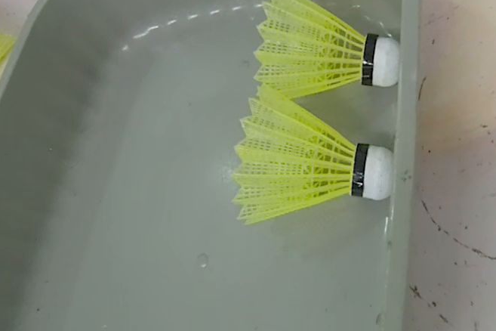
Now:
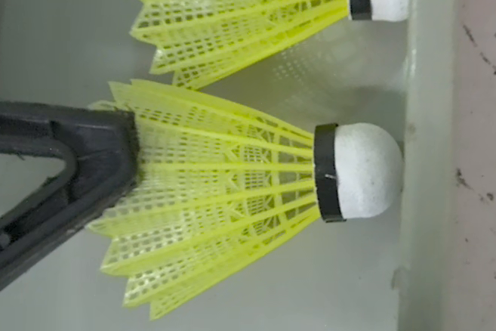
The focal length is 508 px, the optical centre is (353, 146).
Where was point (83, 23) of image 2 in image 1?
[174, 178]
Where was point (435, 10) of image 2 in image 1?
[402, 190]
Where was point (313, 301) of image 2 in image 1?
out of view
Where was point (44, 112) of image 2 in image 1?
moved
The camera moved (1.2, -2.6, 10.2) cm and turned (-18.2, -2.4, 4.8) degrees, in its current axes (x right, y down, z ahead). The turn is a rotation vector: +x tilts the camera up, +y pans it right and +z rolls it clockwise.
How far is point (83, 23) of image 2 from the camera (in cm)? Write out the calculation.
Match in image 1: (174, 178)
Lens distortion: small, but non-square pixels can throw off triangulation
Depth by eye ≈ 20.9 cm
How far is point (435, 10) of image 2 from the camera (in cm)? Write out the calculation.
Match in image 1: (402, 190)
Lens distortion: small, but non-square pixels can throw off triangulation
Depth by eye ≈ 9.3 cm
